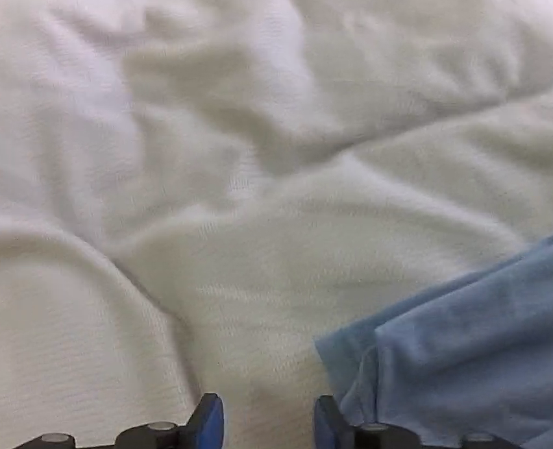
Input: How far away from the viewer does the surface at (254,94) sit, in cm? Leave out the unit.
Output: 23
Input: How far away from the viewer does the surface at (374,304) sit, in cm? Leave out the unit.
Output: 18
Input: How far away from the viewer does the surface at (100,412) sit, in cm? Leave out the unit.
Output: 18
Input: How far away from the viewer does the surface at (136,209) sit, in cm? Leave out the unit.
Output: 22
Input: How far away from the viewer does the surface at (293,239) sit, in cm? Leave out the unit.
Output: 20
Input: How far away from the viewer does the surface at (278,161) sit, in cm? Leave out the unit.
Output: 21
